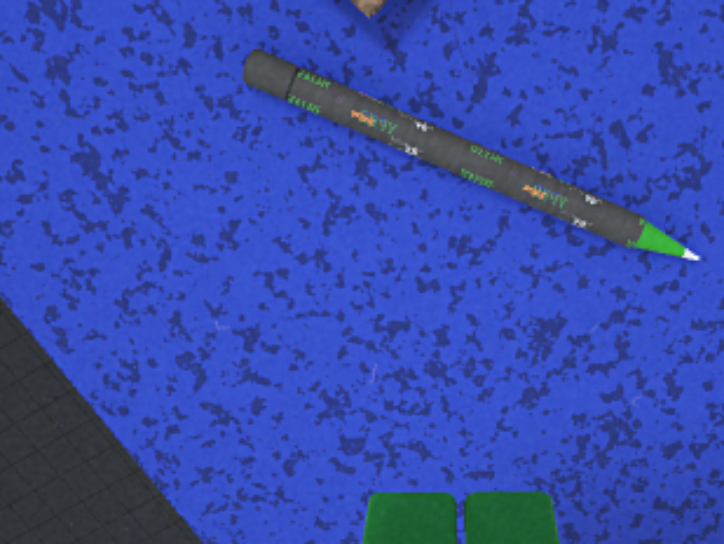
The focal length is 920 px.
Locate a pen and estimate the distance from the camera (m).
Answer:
(455, 153), 0.249 m

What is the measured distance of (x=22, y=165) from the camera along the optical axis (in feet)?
0.902

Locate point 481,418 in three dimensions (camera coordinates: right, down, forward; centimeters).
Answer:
(3.8, 4.6, 28.5)

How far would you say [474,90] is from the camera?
253 mm

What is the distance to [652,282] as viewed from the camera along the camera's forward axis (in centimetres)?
26.4

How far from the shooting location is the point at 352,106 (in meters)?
0.249

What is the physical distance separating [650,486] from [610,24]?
0.469ft

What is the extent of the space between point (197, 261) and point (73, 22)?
73 mm

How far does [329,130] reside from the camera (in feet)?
0.857

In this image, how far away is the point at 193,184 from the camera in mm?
271

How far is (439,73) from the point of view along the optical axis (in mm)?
253

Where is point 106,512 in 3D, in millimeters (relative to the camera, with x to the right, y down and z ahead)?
(-345, 327, 1266)

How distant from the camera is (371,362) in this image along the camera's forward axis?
0.283 meters
